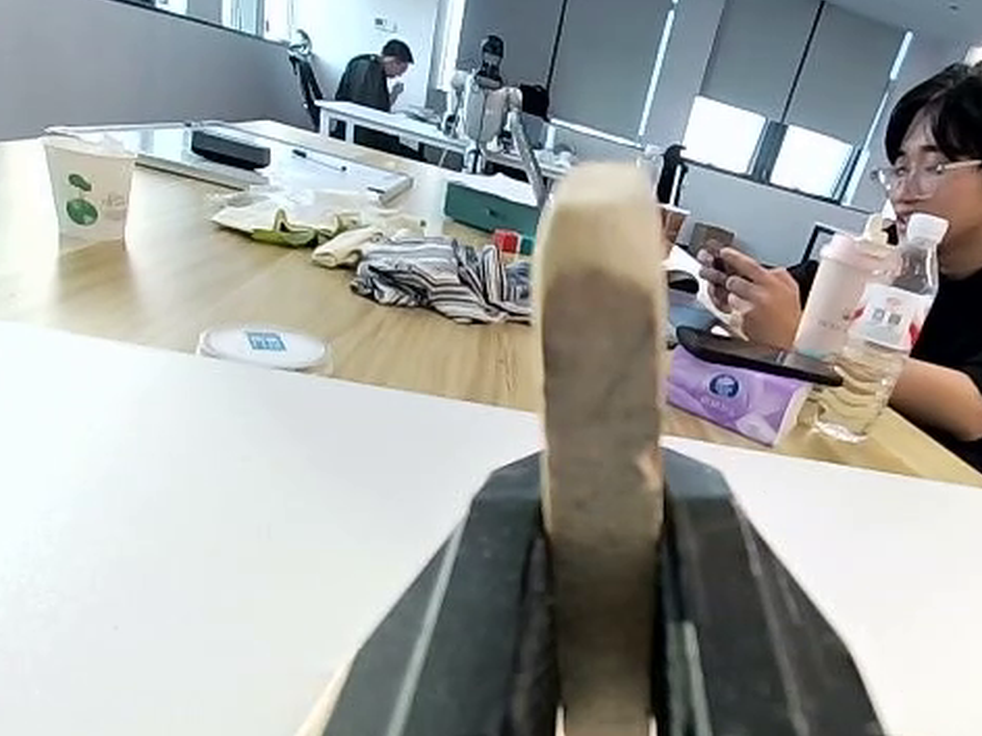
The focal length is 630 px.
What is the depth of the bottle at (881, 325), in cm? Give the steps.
Real size ≈ 6.1 cm
Opposite edges: (856, 315), (916, 340)
Size in the image = √((916 − 856)² + (340 − 315)²) = 65 px
Distance from the camera = focal length × real size ÷ size in the image = 630 × 6.1 ÷ 65 = 59.1 cm
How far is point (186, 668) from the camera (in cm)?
22.3
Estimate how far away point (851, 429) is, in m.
0.648
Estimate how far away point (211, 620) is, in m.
0.243
